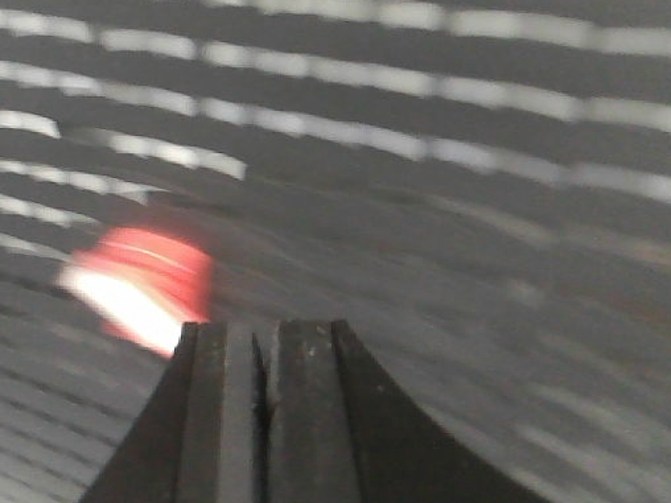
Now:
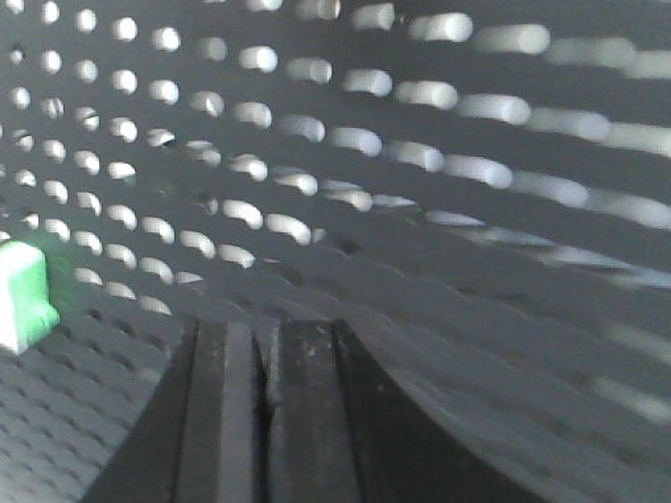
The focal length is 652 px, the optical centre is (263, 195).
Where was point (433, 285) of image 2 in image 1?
[322, 141]
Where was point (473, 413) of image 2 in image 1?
[371, 272]
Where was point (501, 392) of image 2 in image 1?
[396, 246]
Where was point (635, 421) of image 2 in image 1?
[527, 257]
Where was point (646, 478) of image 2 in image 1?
[542, 315]
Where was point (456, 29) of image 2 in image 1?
out of view
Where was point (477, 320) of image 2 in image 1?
[368, 172]
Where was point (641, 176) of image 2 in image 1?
out of view
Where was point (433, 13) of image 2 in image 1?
out of view
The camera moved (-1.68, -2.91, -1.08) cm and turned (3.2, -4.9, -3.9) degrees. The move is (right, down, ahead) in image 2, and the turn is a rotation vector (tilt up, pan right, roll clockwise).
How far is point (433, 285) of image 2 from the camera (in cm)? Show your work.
In image 1: (322, 141)
Lens distortion: small
Without the rotation = (322, 141) rotated by (-3.2, 4.9, 3.9) degrees = (381, 183)
Disparity in y = 183 − 285 = -102 px
Pixels from centre = 183 − 195 = -12 px
Depth = (focal length × move down − pixels from centre × move ahead) / disparity = (652 × (-2.91) − (-12) × (-1.08)) / (-102) = (-1897.32 − 12.96) / (-102) = -1910.28 / (-102) = 18.7 cm
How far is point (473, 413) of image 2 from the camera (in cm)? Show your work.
In image 1: (371, 272)
Lens distortion: small
Without the rotation = (371, 272) rotated by (-3.2, 4.9, 3.9) degrees = (423, 320)
Disparity in y = 320 − 413 = -93 px
Pixels from centre = 320 − 195 = 125 px
Depth = (focal length × move down − pixels from centre × move ahead) / disparity = (652 × (-2.91) − 125 × (-1.08)) / (-93) = (-1897.32 − (-135)) / (-93) = -1762.32 / (-93) = 18.9 cm
